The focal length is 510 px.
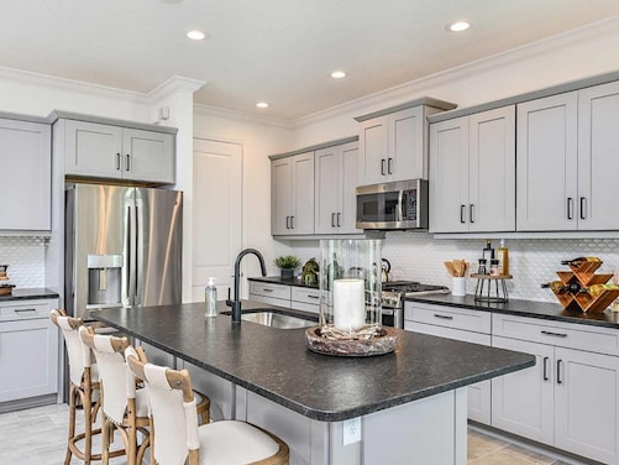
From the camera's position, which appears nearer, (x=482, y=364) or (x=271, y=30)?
(x=482, y=364)

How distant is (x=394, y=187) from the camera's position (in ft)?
14.4

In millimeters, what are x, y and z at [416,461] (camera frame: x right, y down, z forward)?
(367, 785, 1742)

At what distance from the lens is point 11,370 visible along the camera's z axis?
3.97 metres

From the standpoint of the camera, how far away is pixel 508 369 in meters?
1.80

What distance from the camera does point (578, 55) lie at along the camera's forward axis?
3.65m

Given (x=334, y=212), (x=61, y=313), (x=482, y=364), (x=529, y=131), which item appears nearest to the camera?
(x=482, y=364)

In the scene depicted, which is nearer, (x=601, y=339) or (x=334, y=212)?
(x=601, y=339)

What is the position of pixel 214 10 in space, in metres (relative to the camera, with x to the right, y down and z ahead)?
(-0.61, -1.41, 3.29)

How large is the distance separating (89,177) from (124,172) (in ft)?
0.96

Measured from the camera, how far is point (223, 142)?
18.9 ft

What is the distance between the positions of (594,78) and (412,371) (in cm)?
244

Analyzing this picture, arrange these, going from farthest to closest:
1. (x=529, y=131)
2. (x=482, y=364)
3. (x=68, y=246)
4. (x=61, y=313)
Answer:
(x=68, y=246), (x=529, y=131), (x=61, y=313), (x=482, y=364)

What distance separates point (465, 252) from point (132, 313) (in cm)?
270

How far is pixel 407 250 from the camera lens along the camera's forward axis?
15.8 feet

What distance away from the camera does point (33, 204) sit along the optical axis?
14.1 ft

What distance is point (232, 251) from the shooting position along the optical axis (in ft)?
19.1

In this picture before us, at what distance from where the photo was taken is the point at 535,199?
3480 mm

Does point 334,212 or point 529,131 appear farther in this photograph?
point 334,212

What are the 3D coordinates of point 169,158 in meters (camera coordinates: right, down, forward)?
(-1.31, -0.69, 4.81)

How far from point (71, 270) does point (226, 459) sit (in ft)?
9.84

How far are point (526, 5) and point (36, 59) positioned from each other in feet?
12.0

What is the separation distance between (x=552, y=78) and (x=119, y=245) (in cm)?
361
